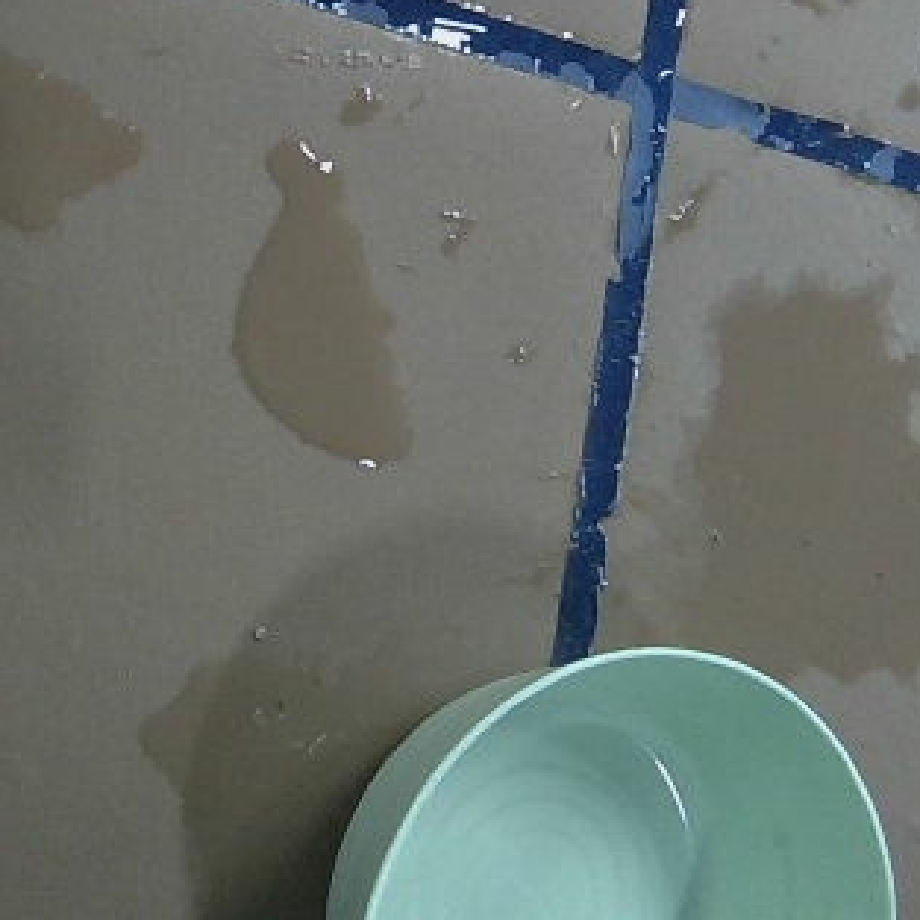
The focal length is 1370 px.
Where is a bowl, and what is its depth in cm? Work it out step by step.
Pixel: (612, 871)
Edge pixels: (336, 868), (889, 868)
Span in the image = 889 - 336 = 553 px
Real span ~ 11.5 cm
Distance from the camera = focal length * real span / span in the image = 1370 * 11.5 / 553 = 28.5 cm
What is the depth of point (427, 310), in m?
0.292
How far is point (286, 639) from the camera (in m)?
0.277
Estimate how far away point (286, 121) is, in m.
0.281
